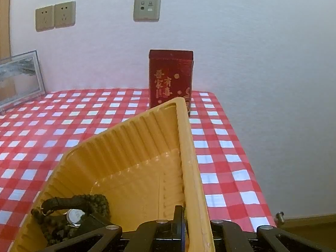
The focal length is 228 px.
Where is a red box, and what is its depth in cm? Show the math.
Location: (172, 77)
Endpoints: (148, 81), (191, 83)
Apparent size = √((191 - 148)² + (83 - 81)²) = 43 px
True size ≈ 10.4 cm
Distance = focal length · true size / apparent size = 228 · 10.4 / 43 = 55.1 cm
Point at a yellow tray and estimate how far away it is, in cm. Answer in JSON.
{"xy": [127, 153], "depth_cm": 30.0}
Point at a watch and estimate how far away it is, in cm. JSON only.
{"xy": [76, 215], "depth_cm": 18.9}
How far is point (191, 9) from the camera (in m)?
0.615
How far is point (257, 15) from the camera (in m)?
0.627
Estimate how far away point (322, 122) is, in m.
0.859
